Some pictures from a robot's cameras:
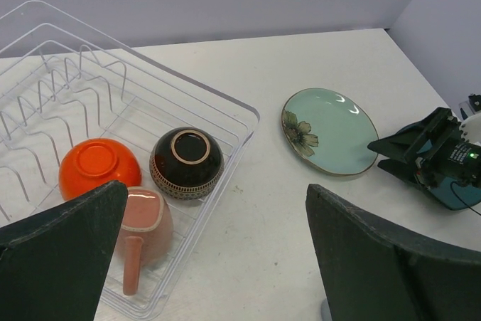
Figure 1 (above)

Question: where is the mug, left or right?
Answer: left

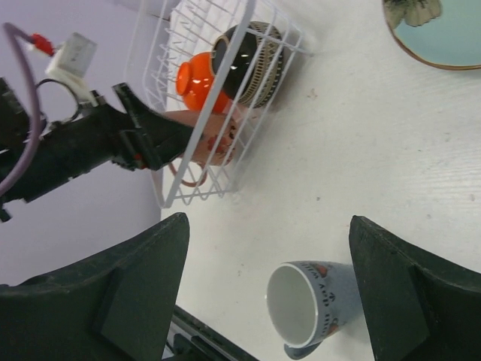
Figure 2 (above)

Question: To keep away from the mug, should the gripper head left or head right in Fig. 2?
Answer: left

